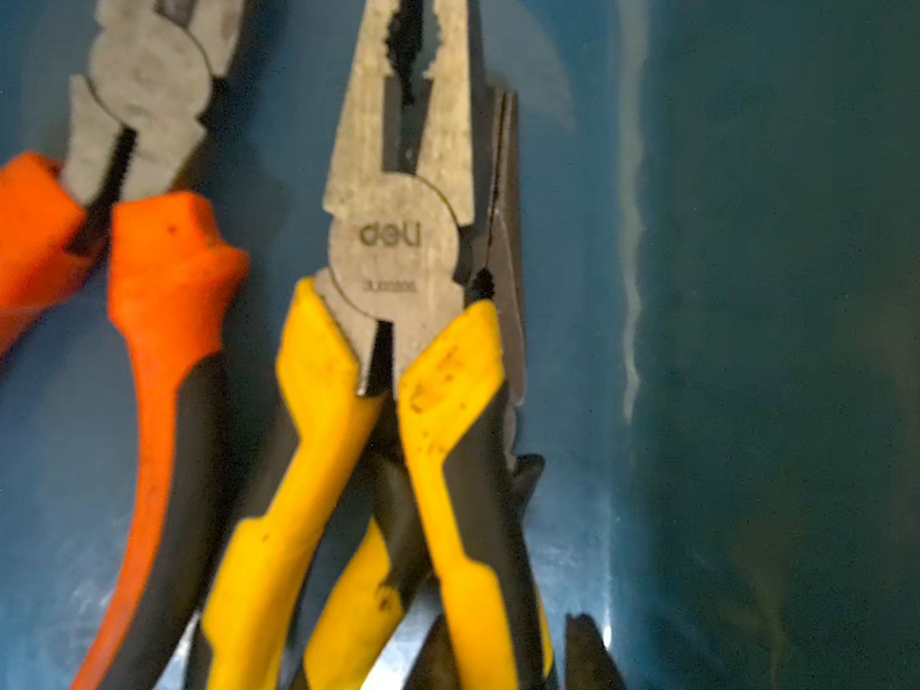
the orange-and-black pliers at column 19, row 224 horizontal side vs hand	left
